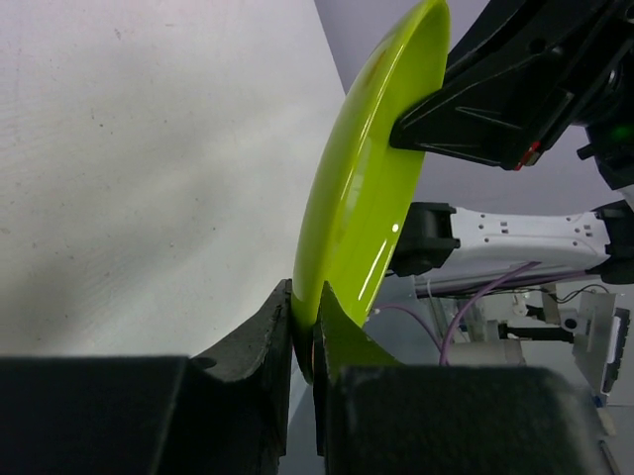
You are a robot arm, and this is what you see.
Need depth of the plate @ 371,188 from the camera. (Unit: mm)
196mm.

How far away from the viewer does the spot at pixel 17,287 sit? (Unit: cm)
20cm.

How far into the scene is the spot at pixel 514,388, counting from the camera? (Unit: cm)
3cm.

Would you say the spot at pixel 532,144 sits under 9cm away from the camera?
No.

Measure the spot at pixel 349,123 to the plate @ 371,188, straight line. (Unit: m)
0.09m.

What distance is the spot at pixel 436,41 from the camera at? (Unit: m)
0.16m.

